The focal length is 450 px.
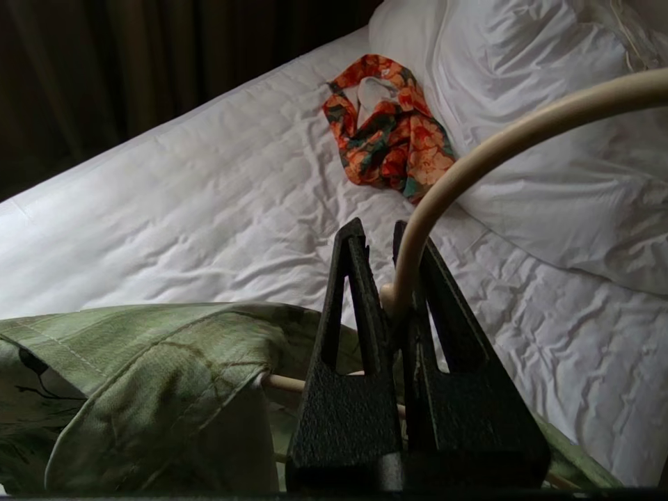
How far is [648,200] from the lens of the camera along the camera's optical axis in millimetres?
849

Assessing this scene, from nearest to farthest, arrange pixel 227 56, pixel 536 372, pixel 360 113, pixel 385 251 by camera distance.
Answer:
pixel 536 372
pixel 385 251
pixel 360 113
pixel 227 56

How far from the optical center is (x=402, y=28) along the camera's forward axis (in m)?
1.146

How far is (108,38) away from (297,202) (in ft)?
3.946

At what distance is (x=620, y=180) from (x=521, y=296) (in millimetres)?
290

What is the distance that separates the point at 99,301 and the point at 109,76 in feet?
4.316

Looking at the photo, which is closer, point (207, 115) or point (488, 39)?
point (488, 39)

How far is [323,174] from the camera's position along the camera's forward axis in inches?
39.32

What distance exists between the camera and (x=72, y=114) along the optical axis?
1706 millimetres

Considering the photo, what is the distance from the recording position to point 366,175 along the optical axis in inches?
38.60

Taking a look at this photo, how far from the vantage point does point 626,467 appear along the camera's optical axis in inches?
28.22

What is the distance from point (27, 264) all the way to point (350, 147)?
2.150ft

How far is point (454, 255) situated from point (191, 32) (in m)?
1.314

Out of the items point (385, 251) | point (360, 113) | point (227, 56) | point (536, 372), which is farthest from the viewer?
point (227, 56)

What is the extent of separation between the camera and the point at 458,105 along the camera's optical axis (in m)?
0.973

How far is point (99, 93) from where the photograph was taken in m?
1.734

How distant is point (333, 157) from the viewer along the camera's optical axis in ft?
3.386

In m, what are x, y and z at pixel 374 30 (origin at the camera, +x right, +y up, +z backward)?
(0.112, 0.617, -1.255)

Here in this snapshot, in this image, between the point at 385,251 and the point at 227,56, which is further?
the point at 227,56

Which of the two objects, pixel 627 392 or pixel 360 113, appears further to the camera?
pixel 360 113

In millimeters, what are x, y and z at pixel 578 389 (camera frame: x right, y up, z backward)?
(435, -247, -779)

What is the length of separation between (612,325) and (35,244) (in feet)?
3.554

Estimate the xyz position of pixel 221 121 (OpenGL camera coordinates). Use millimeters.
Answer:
(-257, 295, -1033)
